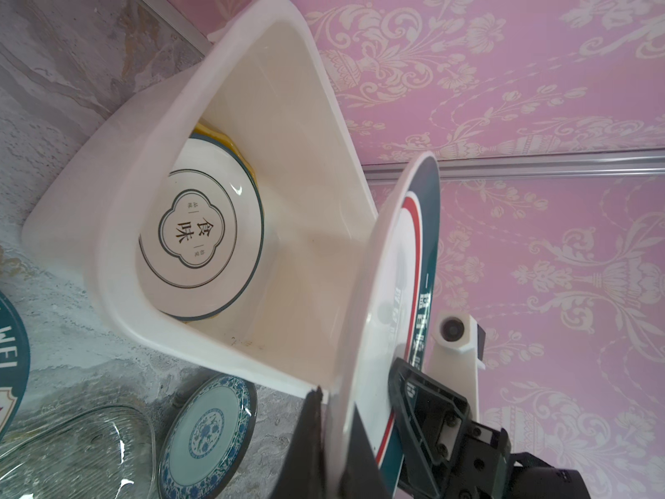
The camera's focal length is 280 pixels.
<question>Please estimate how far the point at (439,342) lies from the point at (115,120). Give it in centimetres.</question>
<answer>34.2cm</answer>
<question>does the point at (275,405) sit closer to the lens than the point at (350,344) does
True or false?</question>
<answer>false</answer>
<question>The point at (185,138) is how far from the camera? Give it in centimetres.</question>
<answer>13.1cm</answer>
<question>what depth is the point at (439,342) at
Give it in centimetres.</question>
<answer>26.1cm</answer>
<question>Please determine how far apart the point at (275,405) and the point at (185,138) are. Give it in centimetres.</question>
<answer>48.1cm</answer>
